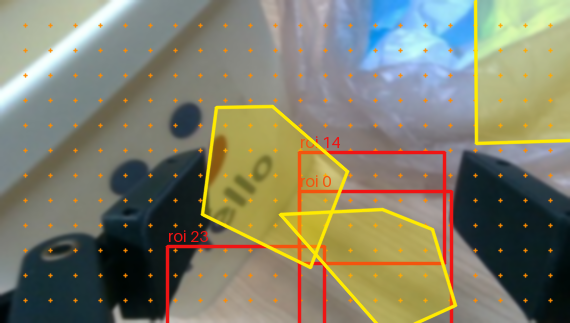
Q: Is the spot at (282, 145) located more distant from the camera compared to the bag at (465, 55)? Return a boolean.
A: True
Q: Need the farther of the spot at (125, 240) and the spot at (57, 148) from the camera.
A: The spot at (57, 148)
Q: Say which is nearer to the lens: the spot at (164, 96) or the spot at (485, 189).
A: The spot at (485, 189)
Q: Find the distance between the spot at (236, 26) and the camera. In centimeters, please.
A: 12.9 cm
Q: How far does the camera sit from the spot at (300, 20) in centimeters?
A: 15.3 cm
